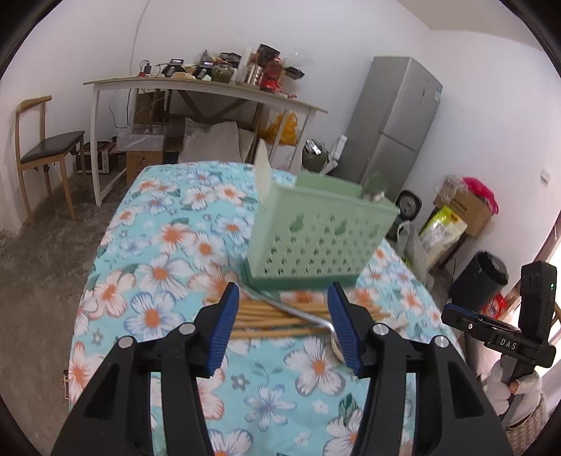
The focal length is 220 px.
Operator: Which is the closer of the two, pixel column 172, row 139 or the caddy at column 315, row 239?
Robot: the caddy at column 315, row 239
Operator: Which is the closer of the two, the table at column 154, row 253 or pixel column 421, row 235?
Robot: the table at column 154, row 253
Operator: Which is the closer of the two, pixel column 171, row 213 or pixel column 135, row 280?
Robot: pixel column 135, row 280
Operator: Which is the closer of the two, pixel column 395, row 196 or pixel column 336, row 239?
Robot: pixel column 336, row 239
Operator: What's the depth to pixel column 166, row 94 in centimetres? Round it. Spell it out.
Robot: one hundred forty-six centimetres
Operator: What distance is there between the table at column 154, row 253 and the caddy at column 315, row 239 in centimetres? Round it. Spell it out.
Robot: twenty-one centimetres
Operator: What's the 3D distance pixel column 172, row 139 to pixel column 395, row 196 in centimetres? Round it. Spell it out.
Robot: two hundred twenty-six centimetres
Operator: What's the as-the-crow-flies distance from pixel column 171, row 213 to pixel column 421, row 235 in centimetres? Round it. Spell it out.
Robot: one hundred seventy-two centimetres
